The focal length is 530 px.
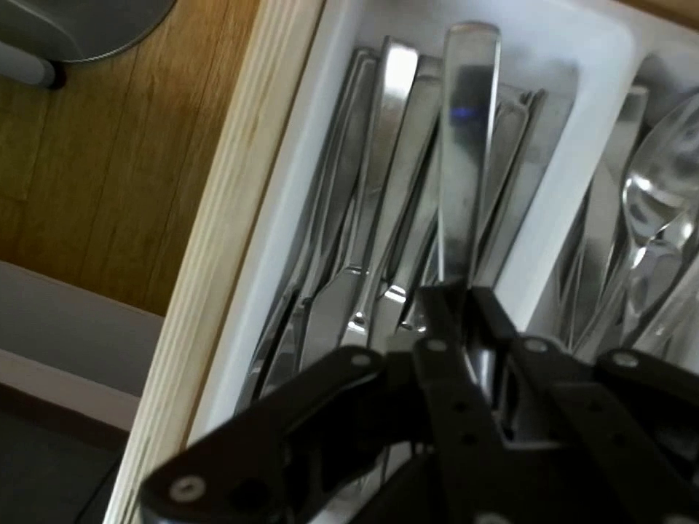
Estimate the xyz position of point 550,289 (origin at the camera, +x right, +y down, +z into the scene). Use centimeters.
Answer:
(10.0, 1.4, 26.4)

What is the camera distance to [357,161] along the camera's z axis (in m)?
0.253

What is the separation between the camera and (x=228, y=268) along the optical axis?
0.708 feet

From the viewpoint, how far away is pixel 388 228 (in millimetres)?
258

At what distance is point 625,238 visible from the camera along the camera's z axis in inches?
9.99

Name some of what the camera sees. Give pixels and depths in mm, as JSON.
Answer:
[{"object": "dinner knife", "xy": [469, 146], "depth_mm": 164}]

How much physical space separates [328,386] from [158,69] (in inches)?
38.33

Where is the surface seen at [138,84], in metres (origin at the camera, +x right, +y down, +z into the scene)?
(-0.375, -0.315, 0.955)

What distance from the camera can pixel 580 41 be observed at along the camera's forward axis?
0.227m

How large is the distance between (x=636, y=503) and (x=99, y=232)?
42.39 inches

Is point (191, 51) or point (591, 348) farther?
point (191, 51)

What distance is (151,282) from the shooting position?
3.375 feet

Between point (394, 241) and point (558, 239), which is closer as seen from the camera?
point (558, 239)

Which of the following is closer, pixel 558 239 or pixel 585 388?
pixel 585 388

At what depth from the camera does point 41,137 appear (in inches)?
38.87

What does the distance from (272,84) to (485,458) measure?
144 millimetres

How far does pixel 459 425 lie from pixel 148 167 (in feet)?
3.260

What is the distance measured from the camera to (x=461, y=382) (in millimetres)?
104
